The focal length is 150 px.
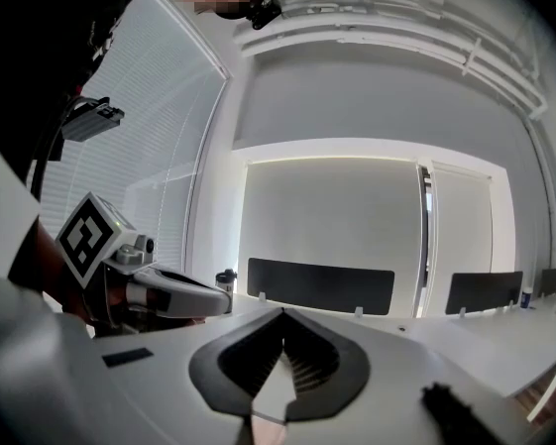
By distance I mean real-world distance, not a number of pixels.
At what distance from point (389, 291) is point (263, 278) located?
0.689 meters

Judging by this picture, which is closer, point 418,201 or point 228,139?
point 418,201

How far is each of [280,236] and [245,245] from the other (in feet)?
0.957

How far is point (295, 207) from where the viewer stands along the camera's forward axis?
103.7 cm

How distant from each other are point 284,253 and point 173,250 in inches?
26.85

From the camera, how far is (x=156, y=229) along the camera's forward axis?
2.049ft

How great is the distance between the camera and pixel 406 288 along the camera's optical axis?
0.714 meters

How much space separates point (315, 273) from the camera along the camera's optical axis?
0.731 meters

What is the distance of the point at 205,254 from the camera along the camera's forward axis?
888 mm

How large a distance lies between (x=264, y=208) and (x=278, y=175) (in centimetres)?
27.2

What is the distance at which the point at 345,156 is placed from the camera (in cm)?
98.3

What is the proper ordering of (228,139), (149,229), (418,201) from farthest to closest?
(228,139) > (418,201) > (149,229)

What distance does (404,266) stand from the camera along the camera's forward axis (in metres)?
0.745

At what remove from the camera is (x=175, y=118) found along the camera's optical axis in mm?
663

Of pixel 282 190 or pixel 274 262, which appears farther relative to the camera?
pixel 282 190

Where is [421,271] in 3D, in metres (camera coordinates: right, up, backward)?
(0.943, -0.306, -0.707)

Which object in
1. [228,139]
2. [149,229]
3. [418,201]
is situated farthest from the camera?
[228,139]

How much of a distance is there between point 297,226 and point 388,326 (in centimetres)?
78.0

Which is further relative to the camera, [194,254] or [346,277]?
[194,254]

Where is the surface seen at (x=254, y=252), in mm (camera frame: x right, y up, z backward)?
(-177, -219, -1083)

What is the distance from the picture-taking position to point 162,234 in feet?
2.142

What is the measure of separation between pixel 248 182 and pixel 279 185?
27.8 centimetres

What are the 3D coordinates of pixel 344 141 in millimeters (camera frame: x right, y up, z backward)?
(425, 538, -866)
